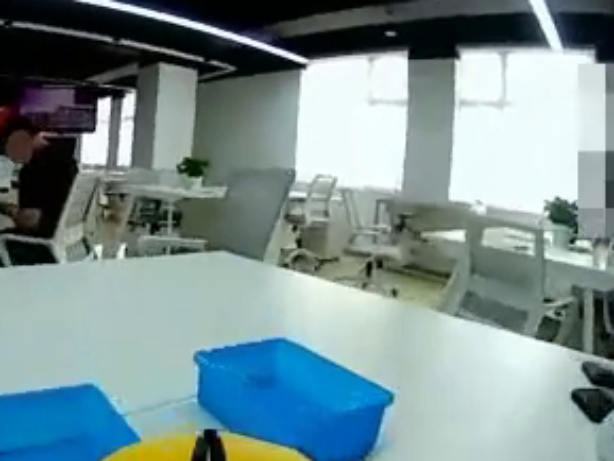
Would pixel (290, 66) be more than 3 m from the camera in this shot? Reply YES or NO.
YES

how far away is pixel (43, 332) from the camera in this shot
Measure in m. Leave out the unit.
0.52

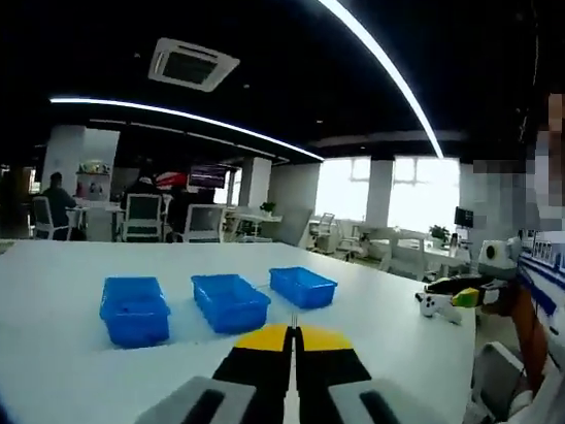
Would pixel (336, 226) be more than 12 m from the camera in this shot? Reply YES or NO.
NO

how far away is pixel (450, 160) from the camera in this shot
Measure in m. Leave out the unit.
3.61

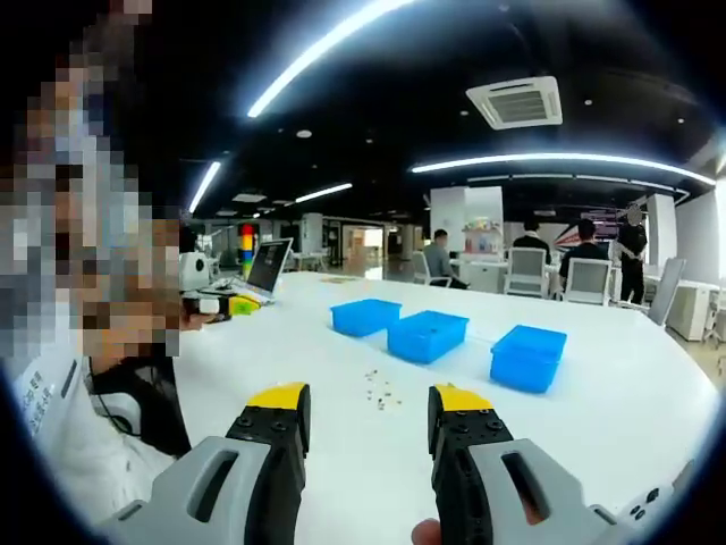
Would pixel (376, 177) be more than 6.8 m from the camera in this shot? Reply YES or NO.
NO

how far away is pixel (418, 217) from the camera in this shot
Measure in m. Leave out the unit.
4.65

